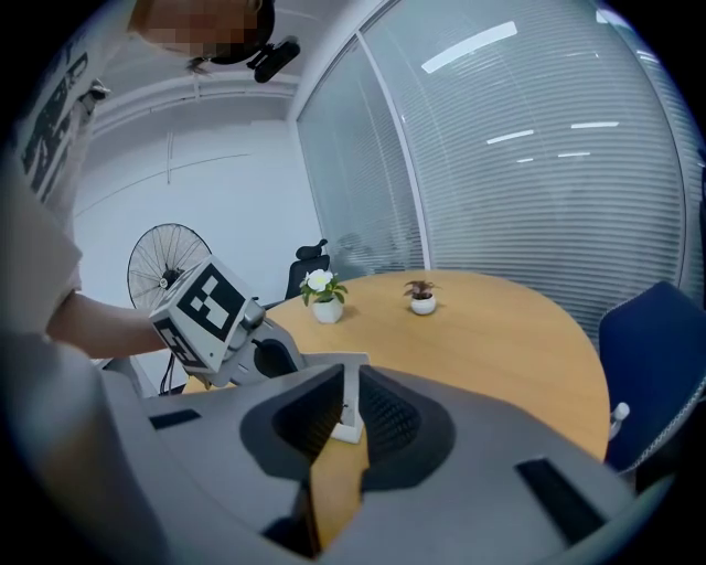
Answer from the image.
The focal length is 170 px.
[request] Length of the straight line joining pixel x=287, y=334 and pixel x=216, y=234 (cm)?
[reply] About 164.9 cm.
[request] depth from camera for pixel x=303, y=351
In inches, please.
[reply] About 14.0 in.
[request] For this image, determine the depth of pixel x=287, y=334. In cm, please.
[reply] About 21.5 cm.
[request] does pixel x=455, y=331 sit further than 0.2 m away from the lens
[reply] Yes.
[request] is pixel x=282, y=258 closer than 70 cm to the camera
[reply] No.
